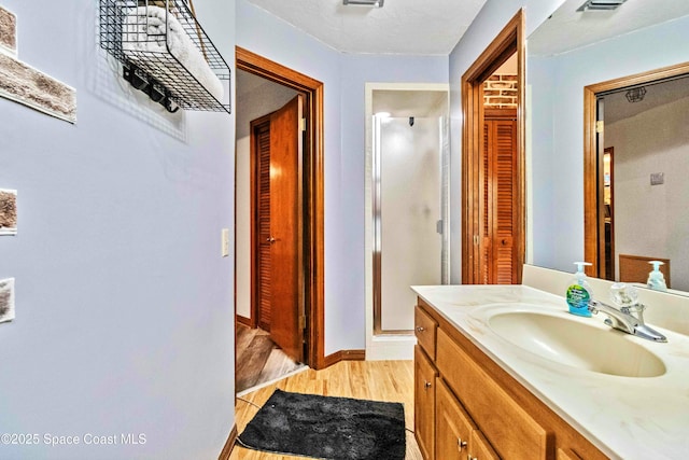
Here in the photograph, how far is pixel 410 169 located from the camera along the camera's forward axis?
2.87 m

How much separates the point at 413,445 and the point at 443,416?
2.03ft

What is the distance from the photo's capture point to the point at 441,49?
2.52 metres

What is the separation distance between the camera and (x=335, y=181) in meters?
2.54

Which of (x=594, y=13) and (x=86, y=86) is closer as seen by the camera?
(x=86, y=86)

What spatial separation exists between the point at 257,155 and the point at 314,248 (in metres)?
1.34

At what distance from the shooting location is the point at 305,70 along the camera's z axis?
2.31 meters

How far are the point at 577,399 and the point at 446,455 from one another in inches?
28.2

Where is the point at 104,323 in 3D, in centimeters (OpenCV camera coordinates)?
(-51, 20, 70)

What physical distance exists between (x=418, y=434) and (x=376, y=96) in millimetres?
2372

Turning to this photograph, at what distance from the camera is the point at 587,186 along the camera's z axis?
49.4 inches

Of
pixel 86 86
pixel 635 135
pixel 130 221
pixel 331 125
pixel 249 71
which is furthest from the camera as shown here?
pixel 331 125

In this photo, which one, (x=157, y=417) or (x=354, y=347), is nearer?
(x=157, y=417)

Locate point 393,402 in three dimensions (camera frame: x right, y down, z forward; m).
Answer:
(0.30, 1.05, 2.00)

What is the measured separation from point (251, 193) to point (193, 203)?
217 cm

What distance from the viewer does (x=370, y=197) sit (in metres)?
2.62

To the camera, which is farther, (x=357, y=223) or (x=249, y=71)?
(x=357, y=223)

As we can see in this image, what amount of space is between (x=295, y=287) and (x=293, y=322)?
288mm

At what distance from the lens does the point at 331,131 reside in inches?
98.6

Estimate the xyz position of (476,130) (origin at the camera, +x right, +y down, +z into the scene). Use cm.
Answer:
(89, -67, 221)

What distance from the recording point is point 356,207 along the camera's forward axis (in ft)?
8.62

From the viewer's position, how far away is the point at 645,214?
104 cm

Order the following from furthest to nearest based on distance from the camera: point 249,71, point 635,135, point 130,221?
1. point 249,71
2. point 635,135
3. point 130,221
